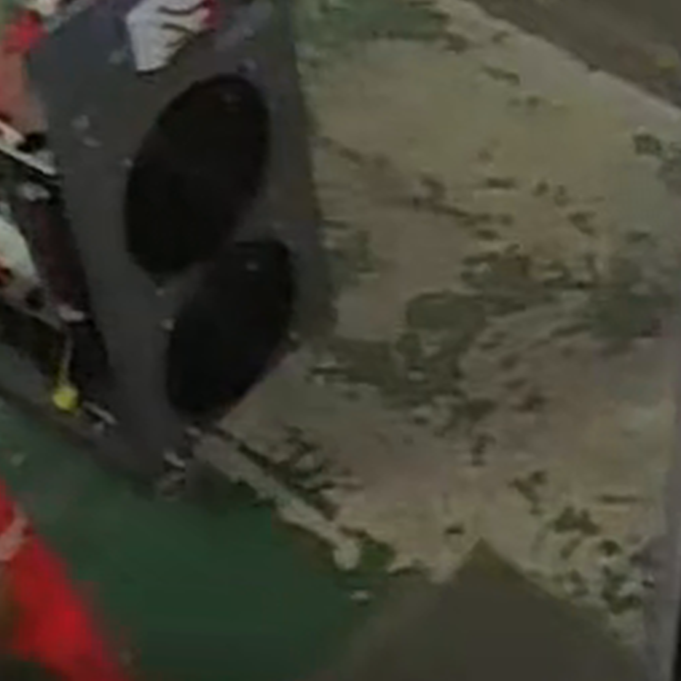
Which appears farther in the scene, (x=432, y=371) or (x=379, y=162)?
(x=379, y=162)

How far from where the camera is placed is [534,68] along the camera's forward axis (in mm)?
2210

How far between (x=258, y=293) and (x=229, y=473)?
0.212 m

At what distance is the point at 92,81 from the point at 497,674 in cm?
71.2

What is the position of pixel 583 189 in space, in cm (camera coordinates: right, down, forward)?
(31.7, -19.8, 209.7)

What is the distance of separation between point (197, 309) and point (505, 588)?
42.9cm

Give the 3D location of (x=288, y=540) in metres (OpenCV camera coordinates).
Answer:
(-0.054, 0.208, 1.707)

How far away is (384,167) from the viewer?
2.167 metres

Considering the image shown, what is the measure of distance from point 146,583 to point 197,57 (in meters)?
0.596

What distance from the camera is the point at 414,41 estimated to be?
7.379 ft

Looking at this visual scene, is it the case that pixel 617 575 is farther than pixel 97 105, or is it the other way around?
pixel 617 575

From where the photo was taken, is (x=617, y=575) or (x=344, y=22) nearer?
(x=617, y=575)

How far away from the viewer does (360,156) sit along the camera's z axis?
7.011ft

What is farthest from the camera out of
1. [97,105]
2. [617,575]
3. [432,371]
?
[432,371]

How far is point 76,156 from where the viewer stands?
1371mm

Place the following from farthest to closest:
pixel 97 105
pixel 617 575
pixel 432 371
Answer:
pixel 432 371
pixel 617 575
pixel 97 105

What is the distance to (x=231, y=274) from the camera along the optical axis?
1.651 m

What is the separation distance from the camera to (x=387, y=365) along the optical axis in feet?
6.084

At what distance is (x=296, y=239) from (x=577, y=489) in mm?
399

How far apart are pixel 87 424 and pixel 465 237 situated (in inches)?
21.12

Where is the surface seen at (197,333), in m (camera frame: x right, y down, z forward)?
(-0.149, -0.008, 1.695)

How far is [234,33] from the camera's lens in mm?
1397

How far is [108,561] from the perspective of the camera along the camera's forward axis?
1.721m
